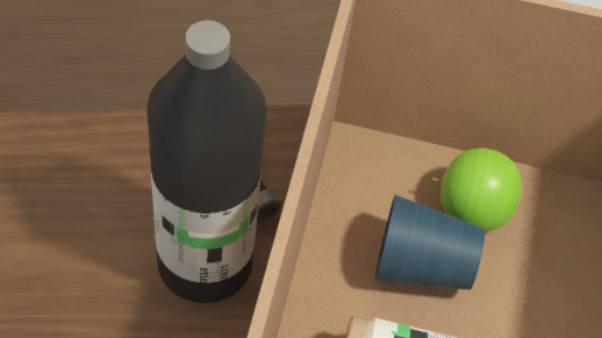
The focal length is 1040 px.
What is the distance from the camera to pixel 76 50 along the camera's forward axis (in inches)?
58.43

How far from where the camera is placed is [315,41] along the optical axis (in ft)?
4.978

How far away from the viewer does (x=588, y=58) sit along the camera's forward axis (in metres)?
0.908

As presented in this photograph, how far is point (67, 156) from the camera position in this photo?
1.010 metres

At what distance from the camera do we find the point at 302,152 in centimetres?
76.7

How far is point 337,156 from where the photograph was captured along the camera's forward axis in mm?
1033

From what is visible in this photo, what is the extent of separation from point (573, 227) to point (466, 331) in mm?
161

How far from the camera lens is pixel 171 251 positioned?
875 millimetres

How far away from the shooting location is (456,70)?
3.138 feet

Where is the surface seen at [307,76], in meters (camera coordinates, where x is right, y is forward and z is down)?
(0.009, 1.583, -0.141)

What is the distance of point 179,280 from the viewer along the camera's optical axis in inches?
35.80

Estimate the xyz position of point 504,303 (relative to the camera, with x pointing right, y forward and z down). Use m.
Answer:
(0.185, 0.957, 0.123)

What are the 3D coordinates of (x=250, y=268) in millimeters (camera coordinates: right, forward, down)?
(-46, 944, 91)
